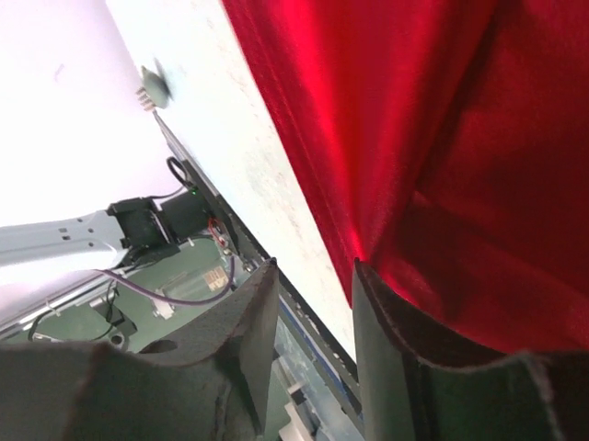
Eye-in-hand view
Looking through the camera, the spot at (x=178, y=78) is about 36 centimeters away.
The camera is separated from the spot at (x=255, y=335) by 11 centimeters.
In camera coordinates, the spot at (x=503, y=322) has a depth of 10 centimeters.
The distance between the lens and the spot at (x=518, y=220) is 8 centimeters.
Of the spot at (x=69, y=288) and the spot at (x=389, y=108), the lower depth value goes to the spot at (x=389, y=108).
